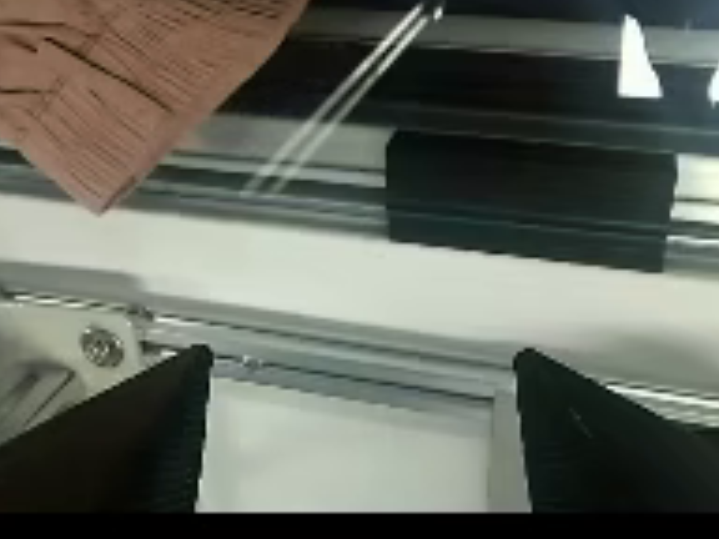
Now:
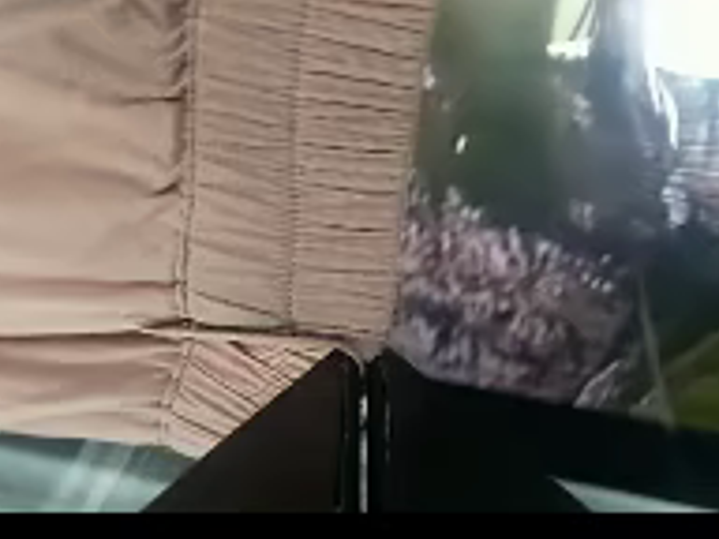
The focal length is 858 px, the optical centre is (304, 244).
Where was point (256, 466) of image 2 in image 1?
on the gripper
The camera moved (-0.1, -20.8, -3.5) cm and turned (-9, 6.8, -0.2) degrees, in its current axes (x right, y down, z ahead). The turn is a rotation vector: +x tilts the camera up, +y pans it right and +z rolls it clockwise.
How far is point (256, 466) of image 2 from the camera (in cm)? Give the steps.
Same point in image 1: it moves with the camera, so can't triangulate
Depth by eye ≈ 11.0 cm
